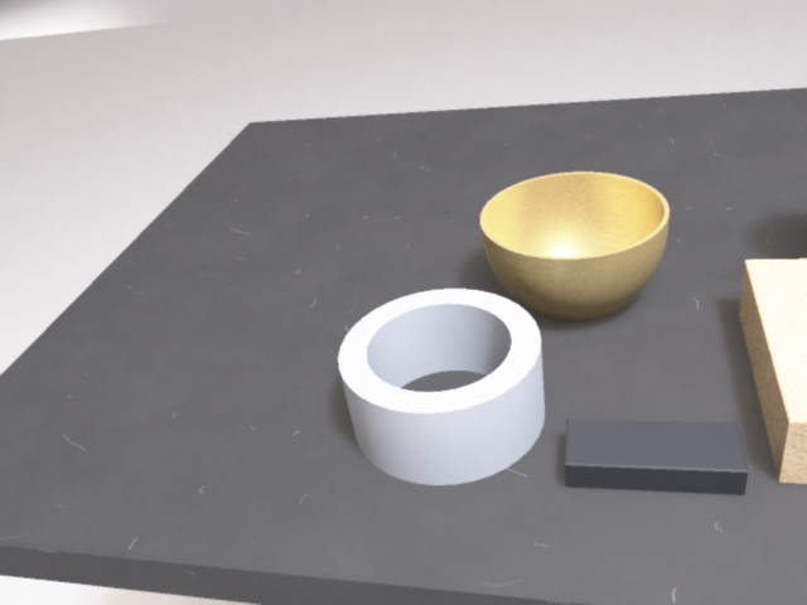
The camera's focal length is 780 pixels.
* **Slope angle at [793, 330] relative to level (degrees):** 0
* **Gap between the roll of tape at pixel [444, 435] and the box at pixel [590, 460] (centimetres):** 1.5
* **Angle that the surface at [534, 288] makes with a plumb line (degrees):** 12
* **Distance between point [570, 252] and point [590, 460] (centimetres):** 20.3
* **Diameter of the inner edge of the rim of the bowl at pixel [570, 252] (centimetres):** 10.7
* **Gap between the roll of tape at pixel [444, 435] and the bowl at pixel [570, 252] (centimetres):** 2.6
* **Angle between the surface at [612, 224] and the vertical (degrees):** 21
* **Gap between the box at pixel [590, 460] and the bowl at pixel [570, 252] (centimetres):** 8.4
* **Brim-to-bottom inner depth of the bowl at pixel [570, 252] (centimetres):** 5.8
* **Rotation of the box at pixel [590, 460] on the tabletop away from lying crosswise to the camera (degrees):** 11
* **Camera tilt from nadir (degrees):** 57
